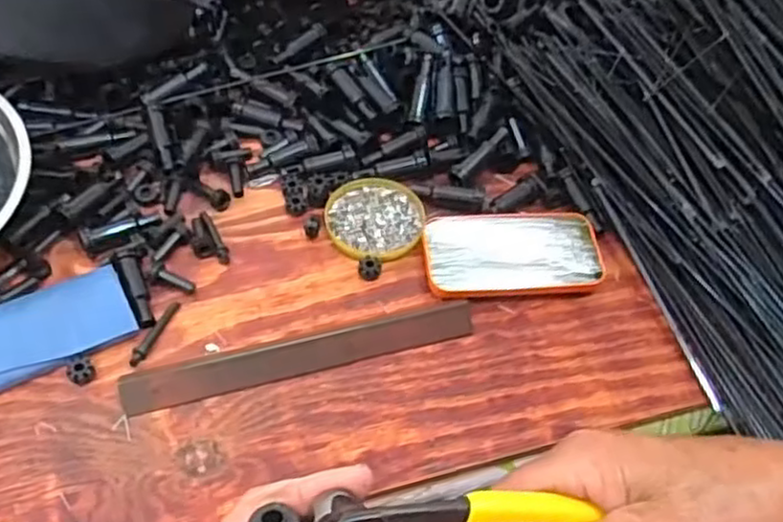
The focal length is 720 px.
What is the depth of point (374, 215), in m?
0.615
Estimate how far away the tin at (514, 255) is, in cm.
59.9
